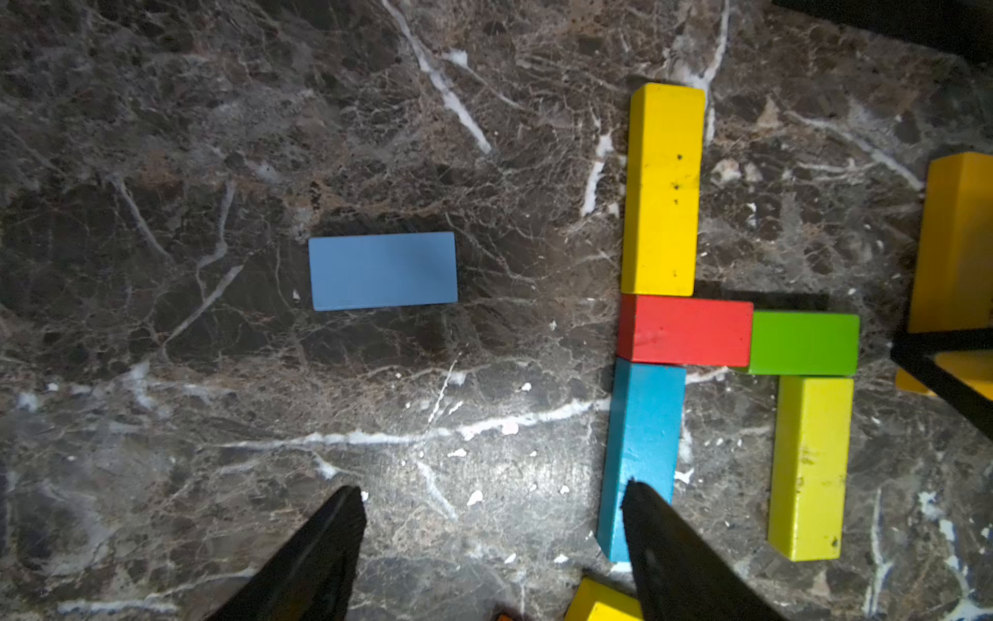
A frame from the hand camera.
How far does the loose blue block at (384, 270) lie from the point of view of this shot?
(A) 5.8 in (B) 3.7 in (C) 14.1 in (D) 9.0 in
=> A
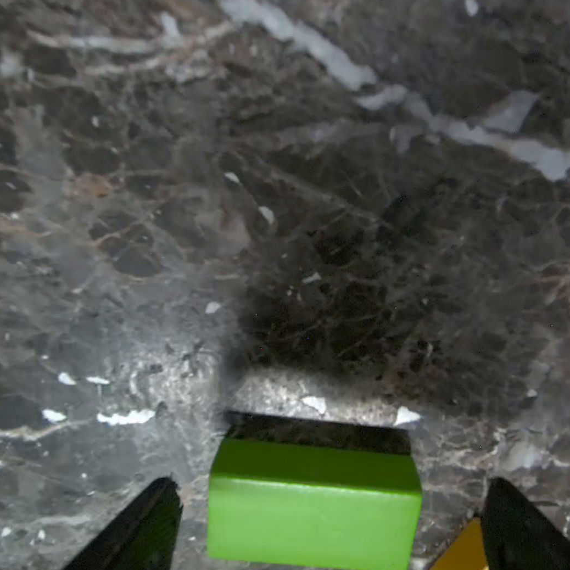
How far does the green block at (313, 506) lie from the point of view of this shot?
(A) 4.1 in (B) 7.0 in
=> A
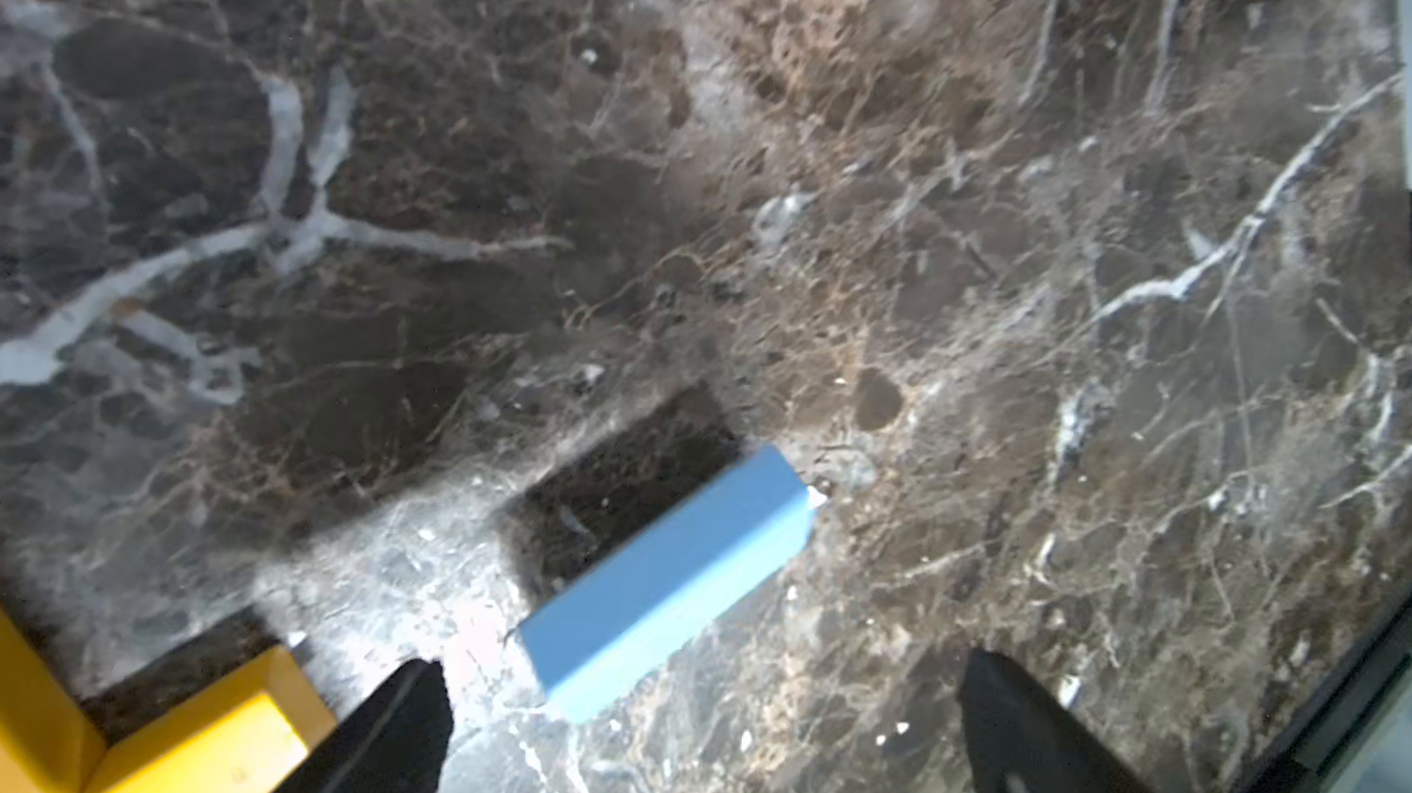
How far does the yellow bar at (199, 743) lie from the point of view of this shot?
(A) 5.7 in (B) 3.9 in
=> B
